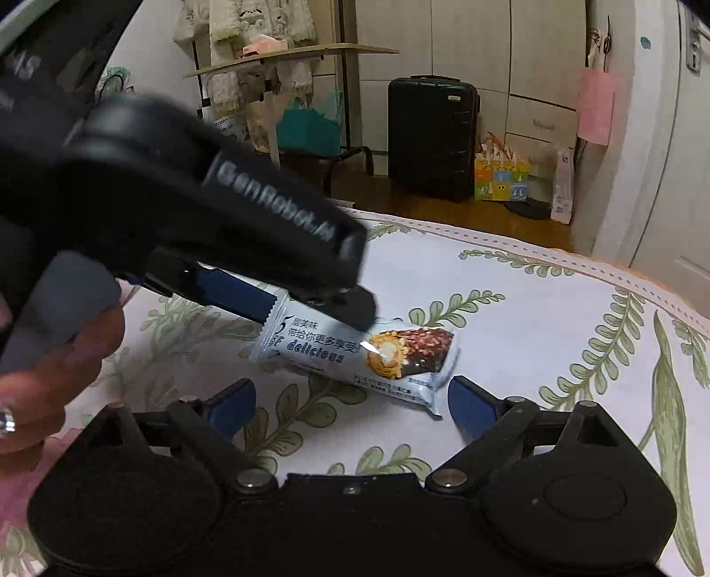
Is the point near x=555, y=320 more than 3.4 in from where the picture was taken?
Yes.

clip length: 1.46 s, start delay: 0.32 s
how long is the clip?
the clip is 1.46 s long.

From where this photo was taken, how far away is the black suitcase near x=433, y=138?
Approximately 47.0 in.

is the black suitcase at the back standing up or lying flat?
standing upright

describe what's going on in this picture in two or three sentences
a black gripper is working over a white cloth printed with green leaves, and there's a wrapped snack by its jaws. a hand wearing a ring shows at the left edge. behind it is a room with pale cabinets, a suitcase, some bags and a rack with clothes hanging on it.

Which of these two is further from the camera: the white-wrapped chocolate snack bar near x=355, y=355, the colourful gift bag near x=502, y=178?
The colourful gift bag.

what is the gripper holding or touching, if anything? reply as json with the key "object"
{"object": "wrapped snack bar"}

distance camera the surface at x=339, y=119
Approximately 53.6 in.

